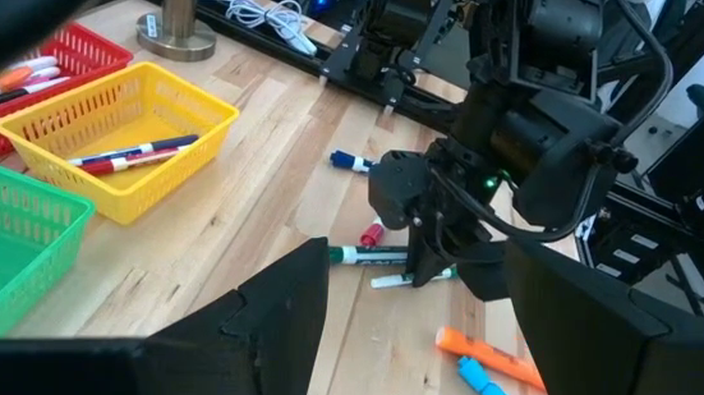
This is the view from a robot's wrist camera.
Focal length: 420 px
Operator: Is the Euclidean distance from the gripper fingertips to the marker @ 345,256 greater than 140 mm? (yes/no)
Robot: Yes
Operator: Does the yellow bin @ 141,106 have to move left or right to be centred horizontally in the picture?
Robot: right
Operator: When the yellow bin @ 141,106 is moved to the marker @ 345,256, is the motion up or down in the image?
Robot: down
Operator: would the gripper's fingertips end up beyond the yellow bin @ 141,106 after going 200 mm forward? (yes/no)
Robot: No
